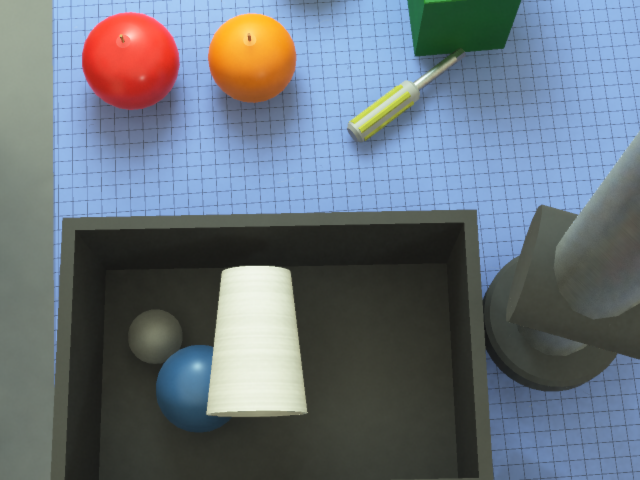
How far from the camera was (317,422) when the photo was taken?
87.1 cm

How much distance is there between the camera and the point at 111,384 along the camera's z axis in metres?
0.880

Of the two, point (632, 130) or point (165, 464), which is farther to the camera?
point (632, 130)

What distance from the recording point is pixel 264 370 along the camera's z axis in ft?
2.519

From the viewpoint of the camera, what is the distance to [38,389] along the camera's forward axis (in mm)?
1688

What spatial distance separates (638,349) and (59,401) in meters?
0.394

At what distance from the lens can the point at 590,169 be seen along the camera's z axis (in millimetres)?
932

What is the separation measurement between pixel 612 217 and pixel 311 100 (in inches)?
16.31

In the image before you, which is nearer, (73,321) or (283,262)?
(73,321)

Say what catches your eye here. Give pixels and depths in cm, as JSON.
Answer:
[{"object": "screwdriver", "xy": [397, 101], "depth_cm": 92.6}, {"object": "ball", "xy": [188, 389], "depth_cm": 81.3}]

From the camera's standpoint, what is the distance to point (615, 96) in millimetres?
950

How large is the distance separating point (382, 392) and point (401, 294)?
82mm

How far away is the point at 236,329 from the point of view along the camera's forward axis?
0.779m

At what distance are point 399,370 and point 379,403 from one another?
0.031 meters

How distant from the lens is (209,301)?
898 mm

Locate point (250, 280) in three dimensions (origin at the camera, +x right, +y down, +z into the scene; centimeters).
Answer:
(-5.0, 2.9, 78.8)

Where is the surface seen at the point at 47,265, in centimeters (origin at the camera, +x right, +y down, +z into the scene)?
(-43.1, 4.0, 174.1)

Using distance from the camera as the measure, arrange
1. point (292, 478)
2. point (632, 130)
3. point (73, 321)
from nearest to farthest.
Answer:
point (73, 321)
point (292, 478)
point (632, 130)
